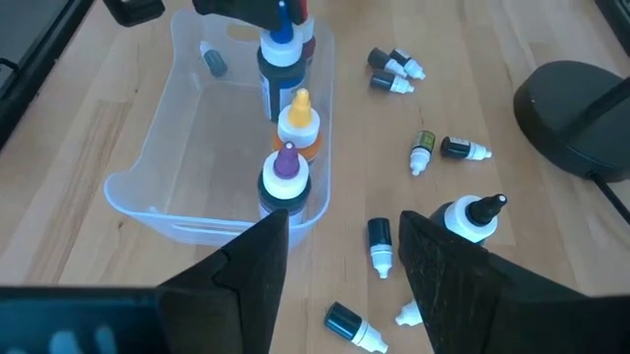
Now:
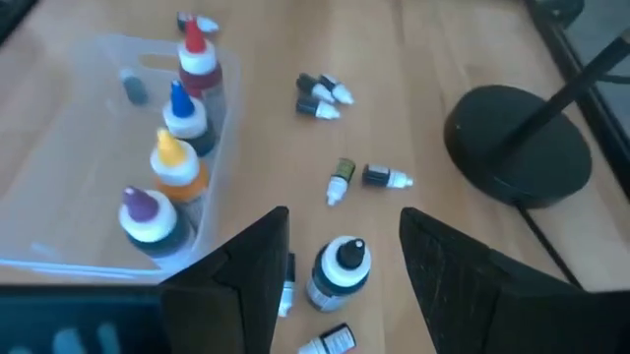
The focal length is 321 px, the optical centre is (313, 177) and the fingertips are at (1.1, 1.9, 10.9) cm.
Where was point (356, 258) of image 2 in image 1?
[492, 214]
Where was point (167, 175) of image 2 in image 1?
[296, 136]
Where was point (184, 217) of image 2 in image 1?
[309, 178]
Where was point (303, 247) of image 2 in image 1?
[393, 214]
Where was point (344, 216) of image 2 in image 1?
[427, 186]
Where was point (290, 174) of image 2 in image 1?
[372, 145]
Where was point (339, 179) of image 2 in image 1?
[423, 150]
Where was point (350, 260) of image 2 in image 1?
[485, 215]
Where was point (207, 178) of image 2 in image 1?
[319, 142]
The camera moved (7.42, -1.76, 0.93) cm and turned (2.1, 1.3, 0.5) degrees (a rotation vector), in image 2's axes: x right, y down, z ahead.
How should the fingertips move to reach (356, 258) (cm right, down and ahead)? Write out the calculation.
Same point in image 1: (492, 214)
Lens distortion: small
With the camera's turn undone = (492, 214) rotated by (-2.1, -1.3, -0.5) degrees = (484, 224)
Disparity in x = 484 - 356 = 128 px
Pixels from centre = 484 - 313 = 171 px
Depth = (focal length · move right - pixels from centre · move ahead) / disparity = (321 · 7.42 - 171 · 0.93) / 128 = (2381.82 - 159.03) / 128 = 2222.79 / 128 = 17.4 cm
Right of the camera = (x - centre x) · depth / focal length = (356 - 313) · 17.4 / 321 = 2.3 cm
Down from the camera = (y - centre y) · depth / focal length = (258 - 177) · 17.4 / 321 = 4.4 cm
From the fingertips = (right, down, depth) - fingertips = (2.3, 4.4, 17.4) - (1.1, 1.9, 10.9) = (1.2, 2.5, 6.5) cm
Between the fingers? no
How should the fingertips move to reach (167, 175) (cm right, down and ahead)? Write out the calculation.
Same point in image 1: (296, 136)
Lens distortion: small
With the camera's turn undone = (296, 136) rotated by (-2.1, -1.3, -0.5) degrees = (288, 148)
Disparity in x = 288 - 167 = 121 px
Pixels from centre = 288 - 313 = -25 px
Depth = (focal length · move right - pixels from centre · move ahead) / disparity = (321 · 7.42 - (-25) · 0.93) / 121 = (2381.82 - (-23.25)) / 121 = 2405.07 / 121 = 19.9 cm
Right of the camera = (x - centre x) · depth / focal length = (167 - 313) · 19.9 / 321 = -9.1 cm
Down from the camera = (y - centre y) · depth / focal length = (175 - 177) · 19.9 / 321 = -0.1 cm
From the fingertips = (right, down, depth) - fingertips = (-9.1, -0.1, 19.9) - (1.1, 1.9, 10.9) = (-10.2, -2.0, 9.0) cm
Between the fingers? no
